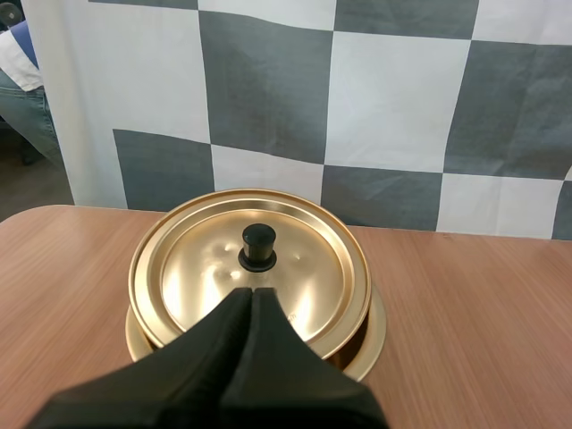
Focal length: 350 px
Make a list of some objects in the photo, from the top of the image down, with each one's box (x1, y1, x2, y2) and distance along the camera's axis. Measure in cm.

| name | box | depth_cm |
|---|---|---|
| checkered cloth | [74, 0, 572, 240] | 42.6 |
| gold pot lid | [129, 189, 371, 358] | 26.5 |

